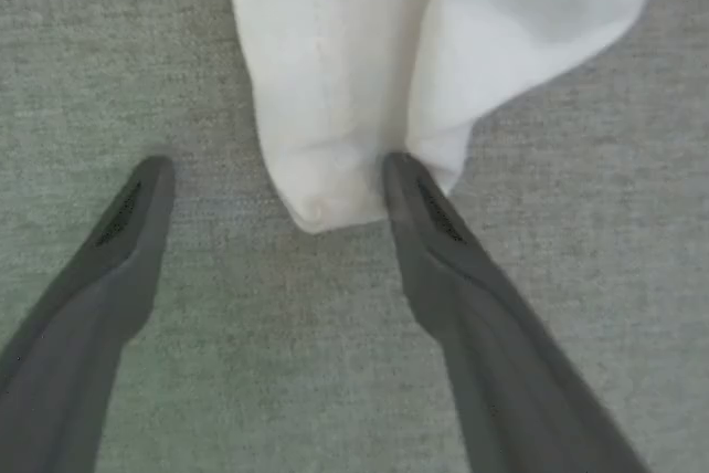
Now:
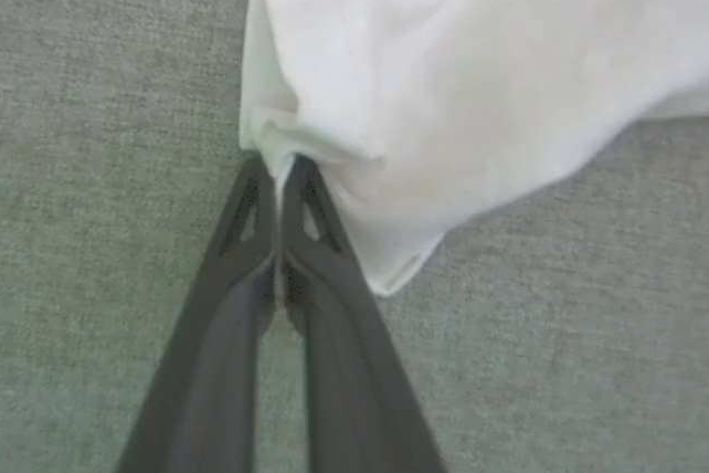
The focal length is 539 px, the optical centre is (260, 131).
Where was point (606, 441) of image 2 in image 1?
out of view
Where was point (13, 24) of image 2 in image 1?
out of view
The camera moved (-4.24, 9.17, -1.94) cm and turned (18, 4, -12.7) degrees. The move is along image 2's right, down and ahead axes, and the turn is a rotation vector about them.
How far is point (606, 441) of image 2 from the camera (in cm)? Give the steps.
Match in image 1: out of view, so can't triangulate
Estimated depth ~ 10.3 cm
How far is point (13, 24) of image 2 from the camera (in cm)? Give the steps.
Match in image 1: out of view, so can't triangulate
Estimated depth ~ 10.1 cm
